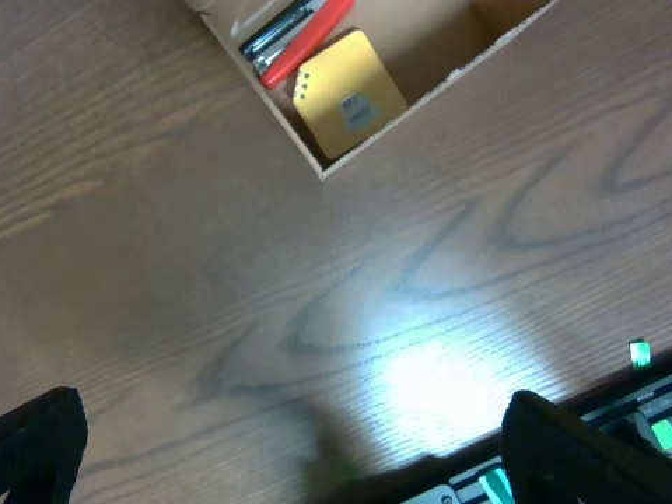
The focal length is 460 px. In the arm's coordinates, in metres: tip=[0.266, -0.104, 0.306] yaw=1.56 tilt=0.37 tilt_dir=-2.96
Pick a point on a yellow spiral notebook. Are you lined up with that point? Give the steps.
Yellow spiral notebook: at (349, 100)
Going straight down, the gripper lands at: (313, 258)
Gap right in the picture: about 0.029 m
Gap up in the picture: about 0.135 m
Picture right, in the arm's axes = (cos(yaw), sin(yaw)) = (cos(1.56), sin(1.56)) = (0.011, 1.000)
Picture up, in the arm's axes = (-sin(yaw), cos(yaw)) = (-1.000, 0.011)
Move = gap right * picture right + gap up * picture up = 0.029 * (0.011, 1.000) + 0.135 * (-1.000, 0.011) = (-0.135, 0.030) m
Target = tip + move = (0.266, -0.104) + (-0.135, 0.030) = (0.131, -0.074) m
Distance to move = sqrt((-0.135)^2 + 0.030^2) = 0.138 m
Lined up (within 0.02 m)? 0.138 >= 0.02, so no
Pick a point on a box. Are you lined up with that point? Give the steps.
Box: at (433, 35)
Going straight down, the gripper lands at: (313, 258)
Gap right in the picture: about 0.098 m
Gap up in the picture: about 0.190 m
Picture right, in the arm's axes = (cos(yaw), sin(yaw)) = (cos(1.56), sin(1.56)) = (0.011, 1.000)
Picture up, in the arm's axes = (-sin(yaw), cos(yaw)) = (-1.000, 0.011)
Move = gap right * picture right + gap up * picture up = 0.098 * (0.011, 1.000) + 0.190 * (-1.000, 0.011) = (-0.189, 0.100) m
Target = tip + move = (0.266, -0.104) + (-0.189, 0.100) = (0.077, -0.004) m
Distance to move = sqrt((-0.189)^2 + 0.100^2) = 0.214 m
Lined up (within 0.02 m)? 0.214 >= 0.02, so no
